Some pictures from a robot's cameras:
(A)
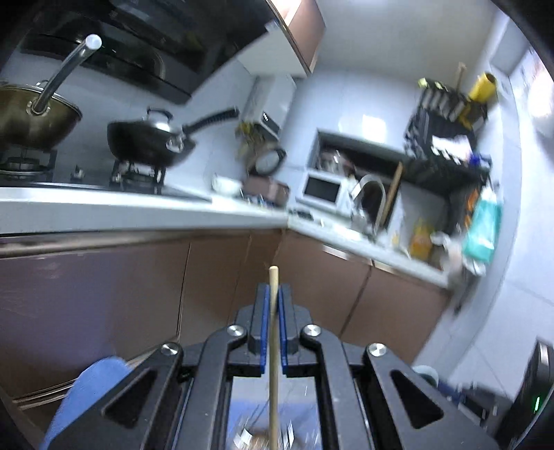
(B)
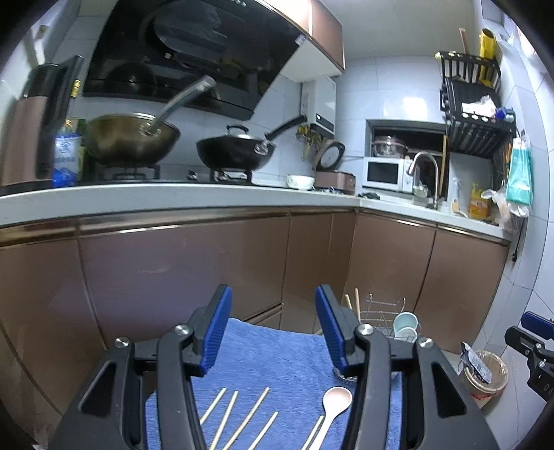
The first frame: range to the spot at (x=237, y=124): 125.2 cm
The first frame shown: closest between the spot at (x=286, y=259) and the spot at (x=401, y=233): the spot at (x=286, y=259)
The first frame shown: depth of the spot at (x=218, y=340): 7.1 cm
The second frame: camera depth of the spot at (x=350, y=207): 101.0 cm
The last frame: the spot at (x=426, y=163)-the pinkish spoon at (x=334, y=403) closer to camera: the pinkish spoon at (x=334, y=403)
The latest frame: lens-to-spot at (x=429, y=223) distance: 83.3 cm
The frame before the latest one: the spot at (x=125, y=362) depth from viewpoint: 34.7 cm
